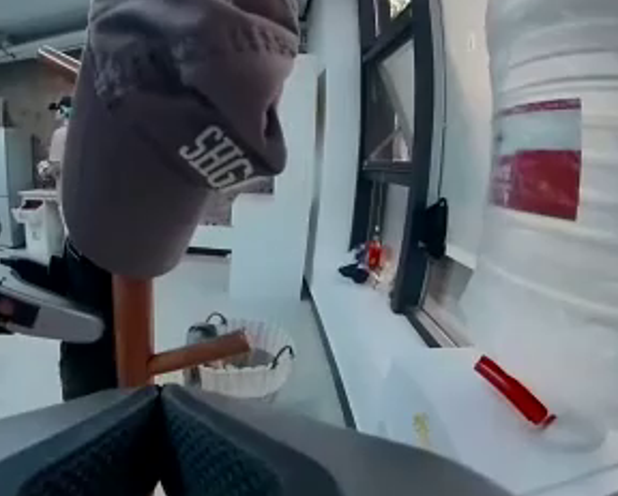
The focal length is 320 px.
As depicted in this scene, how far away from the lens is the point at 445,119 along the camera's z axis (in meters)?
1.57

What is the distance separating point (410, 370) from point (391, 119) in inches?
85.74

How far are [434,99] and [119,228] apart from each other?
67.53 inches

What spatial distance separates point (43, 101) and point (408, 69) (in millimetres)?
3937

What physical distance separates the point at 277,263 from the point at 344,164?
36.92 inches

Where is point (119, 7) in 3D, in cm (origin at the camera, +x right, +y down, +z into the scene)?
(-8.0, -11.9, 11.4)

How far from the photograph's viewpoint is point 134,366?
0.23 metres

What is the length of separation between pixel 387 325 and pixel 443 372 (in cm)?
133.2

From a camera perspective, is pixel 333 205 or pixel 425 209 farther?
pixel 333 205

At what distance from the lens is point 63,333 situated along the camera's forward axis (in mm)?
202

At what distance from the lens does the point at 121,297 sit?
0.685ft

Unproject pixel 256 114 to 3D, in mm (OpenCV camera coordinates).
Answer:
(-20, -59, 139)

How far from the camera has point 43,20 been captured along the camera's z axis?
2431mm

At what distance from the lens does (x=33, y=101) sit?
2.78 metres

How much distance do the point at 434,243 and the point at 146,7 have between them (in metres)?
1.66

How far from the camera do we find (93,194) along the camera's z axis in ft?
0.50

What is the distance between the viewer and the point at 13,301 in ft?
0.55

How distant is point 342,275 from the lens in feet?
7.61

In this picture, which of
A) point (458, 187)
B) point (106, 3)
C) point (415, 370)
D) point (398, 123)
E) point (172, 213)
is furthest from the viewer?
point (398, 123)

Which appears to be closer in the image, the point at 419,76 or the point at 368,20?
the point at 419,76

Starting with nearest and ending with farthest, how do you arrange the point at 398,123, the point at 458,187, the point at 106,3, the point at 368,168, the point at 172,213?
1. the point at 106,3
2. the point at 172,213
3. the point at 458,187
4. the point at 398,123
5. the point at 368,168

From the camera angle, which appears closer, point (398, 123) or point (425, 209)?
point (425, 209)

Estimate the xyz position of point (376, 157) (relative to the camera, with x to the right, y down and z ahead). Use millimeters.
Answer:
(519, -653, 2514)
